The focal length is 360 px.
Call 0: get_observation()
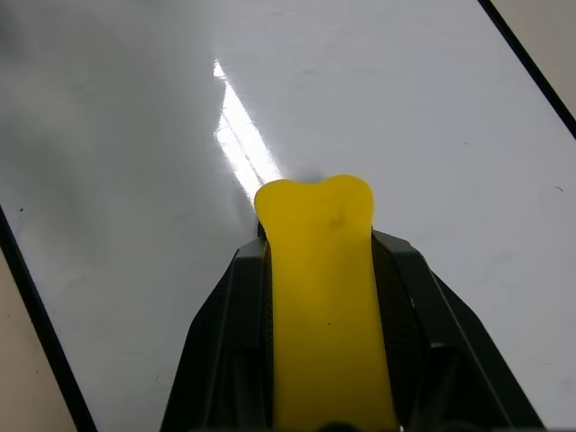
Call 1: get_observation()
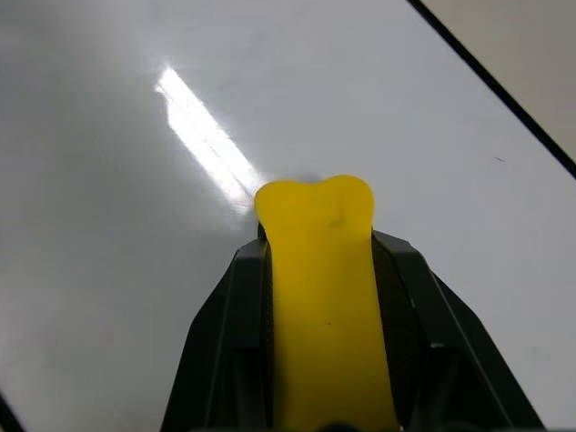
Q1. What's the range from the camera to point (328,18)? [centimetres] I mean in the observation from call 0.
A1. 13.8 centimetres.

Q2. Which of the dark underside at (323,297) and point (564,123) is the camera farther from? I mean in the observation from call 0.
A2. Probably point (564,123).

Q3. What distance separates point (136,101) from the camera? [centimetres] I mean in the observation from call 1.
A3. Close to 11.7 centimetres.

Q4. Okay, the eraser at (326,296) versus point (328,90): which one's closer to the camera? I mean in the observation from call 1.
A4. The closer one is the eraser at (326,296).

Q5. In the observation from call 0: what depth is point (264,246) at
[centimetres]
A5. Point (264,246) sits about 8.8 centimetres away.

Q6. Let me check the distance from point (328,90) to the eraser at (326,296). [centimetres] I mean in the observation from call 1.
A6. Roughly 7.7 centimetres.

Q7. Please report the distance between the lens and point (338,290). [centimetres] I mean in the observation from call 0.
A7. The depth is 8.5 centimetres.

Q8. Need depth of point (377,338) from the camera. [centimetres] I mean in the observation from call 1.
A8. It's roughly 7.9 centimetres from the lens.

